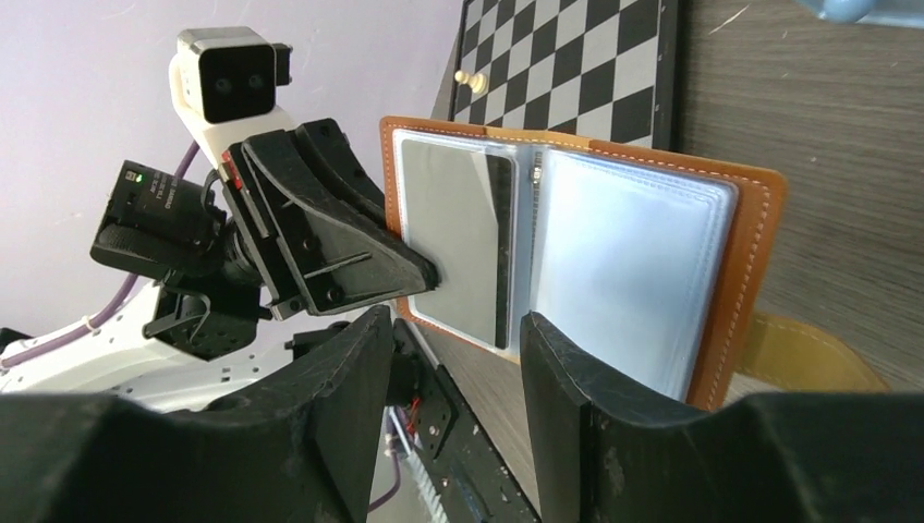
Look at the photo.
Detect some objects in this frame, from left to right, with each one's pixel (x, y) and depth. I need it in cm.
- yellow chess pawn: [478, 82]; 51.3 cm
- black white chessboard: [596, 69]; 36.1 cm

